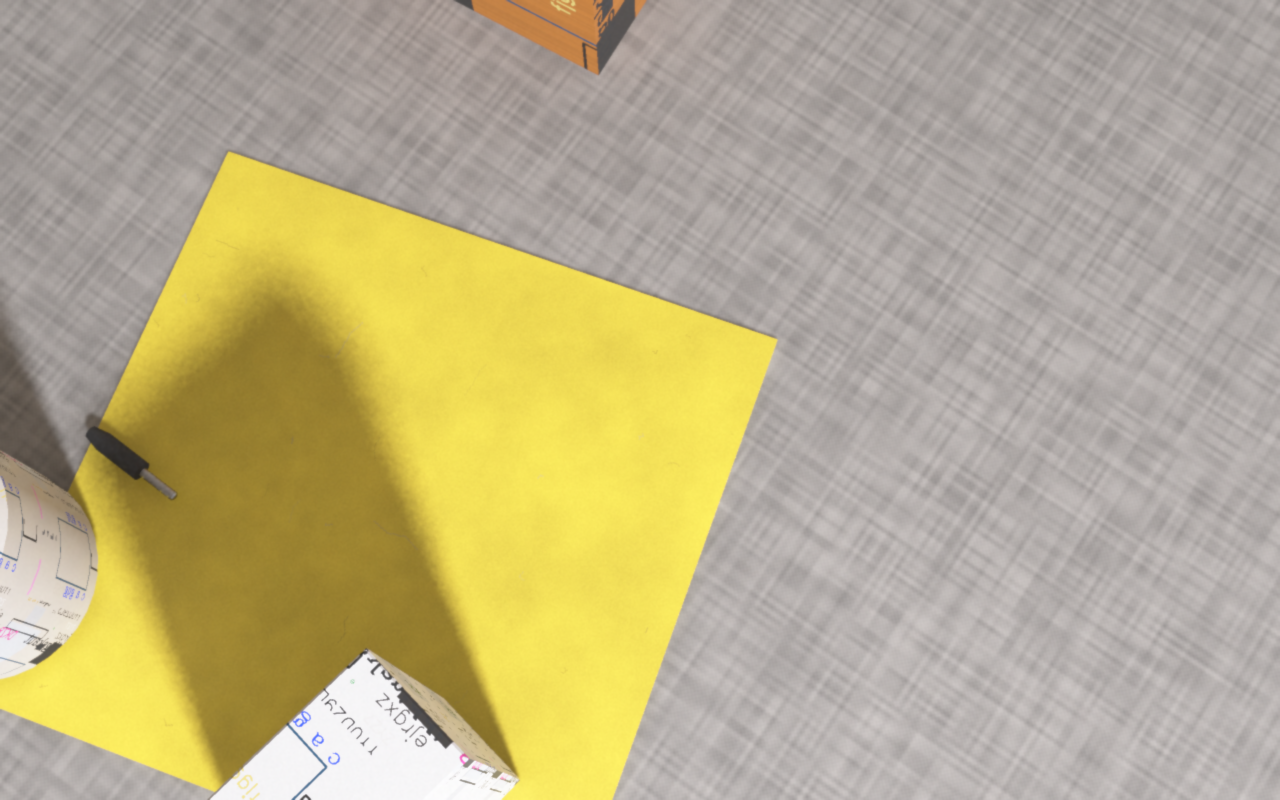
(1) Compute the depth of the plug at (126, 459) in camera coordinates. (in inches) A rough figure will do.
Solution: 25
(2) If you stretched a string from the plug at (126, 459) straight to the spot at (13, 670), how long would it be (inches)? A rough figure will do.
Solution: 4
(3) How far off is the spot at (46, 550) from whoever took this picture (inches)? A rough figure will do.
Solution: 23
(4) How far off is the spot at (69, 593) from whoever took this picture (inches)? A rough figure will do.
Solution: 24
(5) Figure out whether the spot at (55, 497) or the spot at (339, 746) is nearer the camera.
Solution: spot at (339, 746)
(6) What's the z-distance of the spot at (3, 535) from the camera (inches)? A rough figure will do.
Solution: 21
